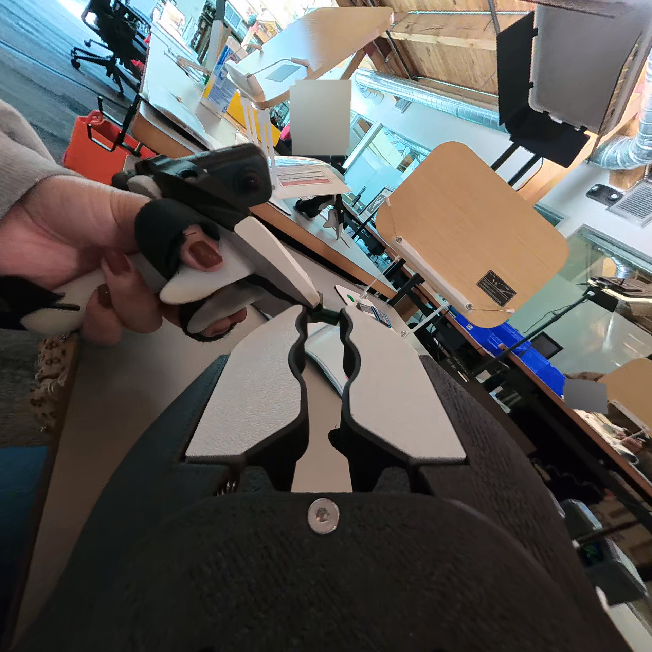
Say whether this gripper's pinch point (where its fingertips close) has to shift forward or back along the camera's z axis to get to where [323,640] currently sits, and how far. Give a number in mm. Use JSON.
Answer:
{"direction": "back", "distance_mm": 107}

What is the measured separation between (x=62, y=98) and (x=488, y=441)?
3.259 meters

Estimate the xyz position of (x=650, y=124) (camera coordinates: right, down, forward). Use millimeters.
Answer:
(2393, -1482, 2015)

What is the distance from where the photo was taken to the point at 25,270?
13.6 cm

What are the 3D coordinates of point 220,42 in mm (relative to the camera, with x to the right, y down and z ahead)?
(-469, -1263, 1221)

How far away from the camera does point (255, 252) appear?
0.442 feet

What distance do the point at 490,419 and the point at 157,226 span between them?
0.151 m

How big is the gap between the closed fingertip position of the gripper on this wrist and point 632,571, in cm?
63.1

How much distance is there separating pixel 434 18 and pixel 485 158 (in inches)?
83.27

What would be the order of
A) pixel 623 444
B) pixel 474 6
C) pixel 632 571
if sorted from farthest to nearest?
1. pixel 474 6
2. pixel 623 444
3. pixel 632 571

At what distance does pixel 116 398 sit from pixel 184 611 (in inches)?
6.16

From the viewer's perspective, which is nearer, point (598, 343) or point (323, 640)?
point (323, 640)

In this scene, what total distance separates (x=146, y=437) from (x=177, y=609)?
0.039 metres

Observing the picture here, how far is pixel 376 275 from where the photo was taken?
33.43 inches

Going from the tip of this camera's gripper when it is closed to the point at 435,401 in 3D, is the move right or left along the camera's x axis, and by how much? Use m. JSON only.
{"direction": "right", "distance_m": 0.031}

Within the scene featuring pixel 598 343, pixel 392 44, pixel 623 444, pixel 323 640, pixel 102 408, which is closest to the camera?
pixel 323 640

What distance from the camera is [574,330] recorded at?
10.313ft

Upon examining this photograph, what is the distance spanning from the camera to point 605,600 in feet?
1.293

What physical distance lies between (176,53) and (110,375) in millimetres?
2454

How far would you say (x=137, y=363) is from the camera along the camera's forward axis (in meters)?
0.182

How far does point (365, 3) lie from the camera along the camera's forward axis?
4.608m

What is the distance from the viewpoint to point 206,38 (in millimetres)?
3536

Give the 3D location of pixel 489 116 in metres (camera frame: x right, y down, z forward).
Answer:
(2.080, -2.658, 3.472)

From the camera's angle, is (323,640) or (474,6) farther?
(474,6)

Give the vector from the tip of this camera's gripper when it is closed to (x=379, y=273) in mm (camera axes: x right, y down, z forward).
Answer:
(182, -171, 782)

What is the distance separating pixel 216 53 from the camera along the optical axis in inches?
47.09
